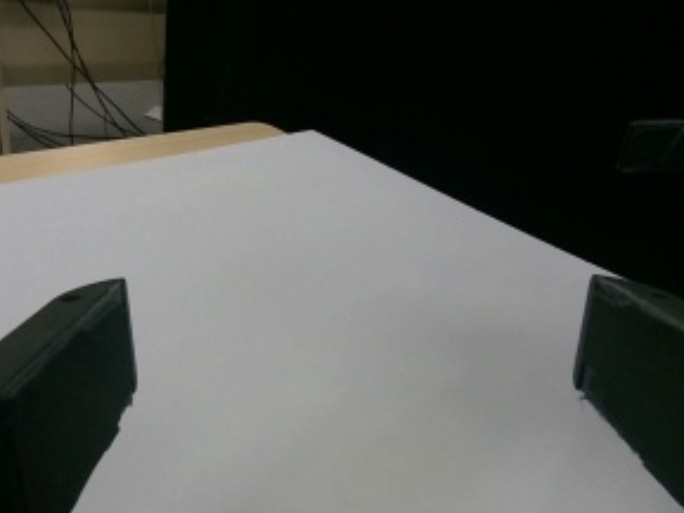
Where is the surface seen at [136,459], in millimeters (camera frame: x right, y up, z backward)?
(-98, -96, -236)

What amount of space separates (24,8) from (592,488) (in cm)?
179.9

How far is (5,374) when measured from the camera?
0.187 ft

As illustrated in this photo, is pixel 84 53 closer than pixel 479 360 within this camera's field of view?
No

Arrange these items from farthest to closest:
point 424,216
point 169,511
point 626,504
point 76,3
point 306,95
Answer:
point 76,3
point 306,95
point 424,216
point 626,504
point 169,511

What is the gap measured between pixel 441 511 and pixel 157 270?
242 millimetres

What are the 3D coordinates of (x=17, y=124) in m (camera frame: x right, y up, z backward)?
(-1.312, 0.537, -2.006)

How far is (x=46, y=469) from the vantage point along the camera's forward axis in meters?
0.06

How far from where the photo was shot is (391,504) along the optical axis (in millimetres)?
251

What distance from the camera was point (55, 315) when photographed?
2.88 inches

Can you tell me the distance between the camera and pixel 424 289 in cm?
42.8

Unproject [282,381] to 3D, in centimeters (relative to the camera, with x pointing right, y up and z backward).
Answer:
(-3.5, -7.4, -30.2)

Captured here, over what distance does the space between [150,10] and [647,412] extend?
200.8cm

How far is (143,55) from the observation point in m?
1.80

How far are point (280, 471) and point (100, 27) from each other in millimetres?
1816

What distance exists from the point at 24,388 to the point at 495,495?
0.27m

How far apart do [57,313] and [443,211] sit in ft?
1.71

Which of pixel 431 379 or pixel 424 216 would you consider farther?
pixel 424 216

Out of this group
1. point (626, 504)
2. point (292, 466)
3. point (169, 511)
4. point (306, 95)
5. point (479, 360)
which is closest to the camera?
point (169, 511)

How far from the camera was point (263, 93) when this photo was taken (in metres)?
1.27

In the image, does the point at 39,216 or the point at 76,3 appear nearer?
the point at 39,216

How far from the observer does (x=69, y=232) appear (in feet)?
1.24

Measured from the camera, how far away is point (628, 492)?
296 millimetres
